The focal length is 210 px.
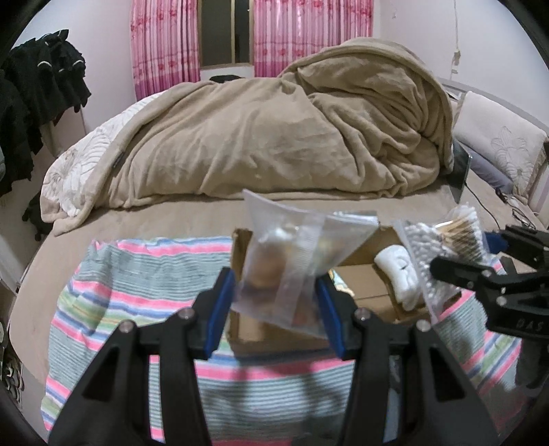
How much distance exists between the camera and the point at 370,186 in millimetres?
444

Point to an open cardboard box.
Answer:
(275, 338)

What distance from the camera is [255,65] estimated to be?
2050mm

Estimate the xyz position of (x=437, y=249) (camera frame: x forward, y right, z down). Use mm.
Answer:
(120, 123, 21)

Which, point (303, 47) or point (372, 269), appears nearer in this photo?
point (372, 269)

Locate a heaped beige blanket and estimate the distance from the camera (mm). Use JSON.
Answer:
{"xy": [275, 137], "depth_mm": 391}

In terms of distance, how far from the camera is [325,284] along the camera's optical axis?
9.9cm

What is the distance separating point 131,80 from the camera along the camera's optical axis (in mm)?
1815

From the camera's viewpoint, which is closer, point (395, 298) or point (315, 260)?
point (315, 260)

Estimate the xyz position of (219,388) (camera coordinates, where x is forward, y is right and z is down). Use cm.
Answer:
(15.2, -5.2, 16.2)

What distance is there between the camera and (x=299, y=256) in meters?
0.10

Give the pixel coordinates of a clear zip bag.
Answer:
(295, 261)

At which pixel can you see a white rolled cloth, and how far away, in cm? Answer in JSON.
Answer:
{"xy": [400, 274], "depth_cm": 22.3}

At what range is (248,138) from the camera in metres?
0.39

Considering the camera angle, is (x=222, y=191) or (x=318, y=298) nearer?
(x=318, y=298)

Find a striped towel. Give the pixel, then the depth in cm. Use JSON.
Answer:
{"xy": [137, 292], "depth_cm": 24.2}

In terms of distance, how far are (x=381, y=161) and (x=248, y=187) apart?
317 millimetres

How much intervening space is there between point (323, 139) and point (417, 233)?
322 millimetres

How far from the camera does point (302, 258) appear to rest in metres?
0.10

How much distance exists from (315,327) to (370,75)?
49.4 cm

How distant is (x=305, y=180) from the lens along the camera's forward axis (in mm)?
427

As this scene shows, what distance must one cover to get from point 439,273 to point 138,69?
10.396 ft
